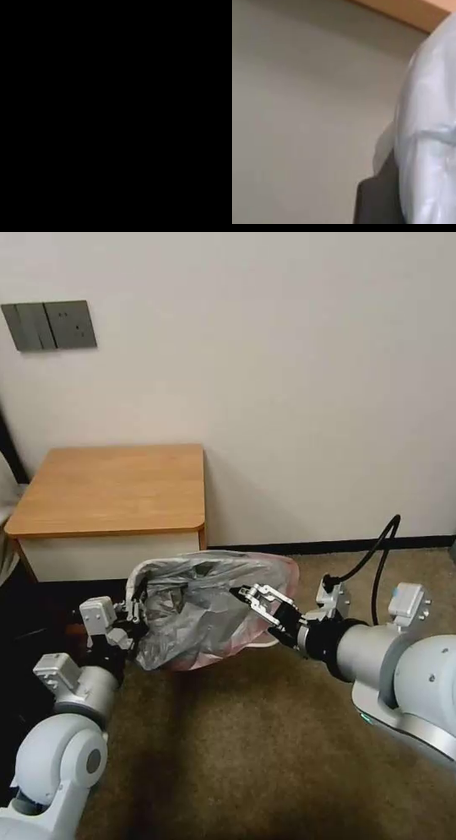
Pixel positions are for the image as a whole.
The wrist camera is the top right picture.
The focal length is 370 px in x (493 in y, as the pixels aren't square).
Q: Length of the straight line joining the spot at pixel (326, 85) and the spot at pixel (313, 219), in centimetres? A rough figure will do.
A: 8 cm or so.
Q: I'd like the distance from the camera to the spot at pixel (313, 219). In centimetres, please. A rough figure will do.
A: That's 26 cm.
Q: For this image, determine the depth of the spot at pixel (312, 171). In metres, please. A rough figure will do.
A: Its depth is about 0.25 m.
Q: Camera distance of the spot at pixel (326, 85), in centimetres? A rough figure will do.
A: The camera is 23 cm from the spot at pixel (326, 85).
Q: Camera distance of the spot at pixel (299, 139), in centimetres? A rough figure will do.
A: 24 cm.
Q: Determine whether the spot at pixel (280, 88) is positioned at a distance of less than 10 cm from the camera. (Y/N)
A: N
